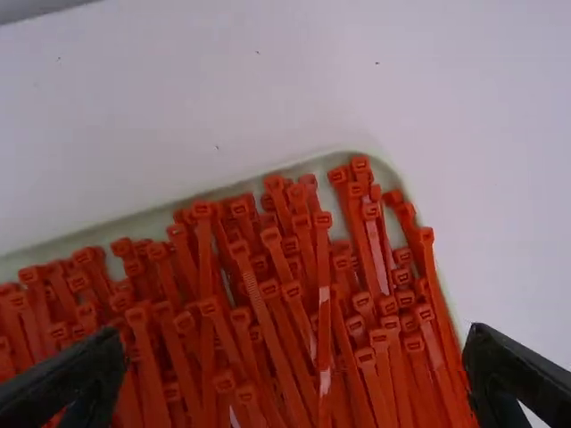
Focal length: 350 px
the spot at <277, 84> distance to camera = 0.204 m
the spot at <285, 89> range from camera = 0.203 m
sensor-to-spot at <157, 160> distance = 0.193 m
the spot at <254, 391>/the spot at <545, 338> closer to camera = the spot at <254, 391>
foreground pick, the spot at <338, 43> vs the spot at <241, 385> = the spot at <241, 385>
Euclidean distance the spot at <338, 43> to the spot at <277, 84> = 0.046 m
